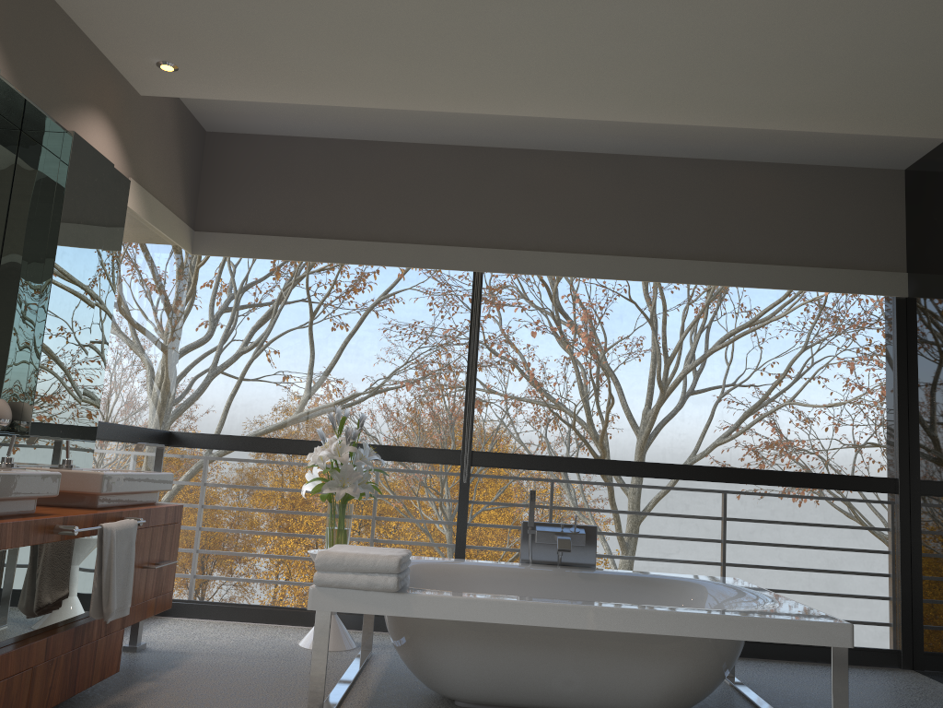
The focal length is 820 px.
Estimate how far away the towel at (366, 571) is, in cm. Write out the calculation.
Endpoints: (311, 556), (410, 564)
Physical size: about 37.6 cm
Apparent size = sqrt((410 - 311)^2 + (564 - 556)^2) = 99 px
Depth = focal length * physical size / apparent size = 820 * 37.6 / 99 = 311.4 cm
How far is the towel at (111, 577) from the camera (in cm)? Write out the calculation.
Endpoints: (120, 520), (109, 623)
Physical size: about 38.9 cm
Apparent size = sqrt((120 - 109)^2 + (623 - 520)^2) = 104 px
Depth = focal length * physical size / apparent size = 820 * 38.9 / 104 = 306.7 cm
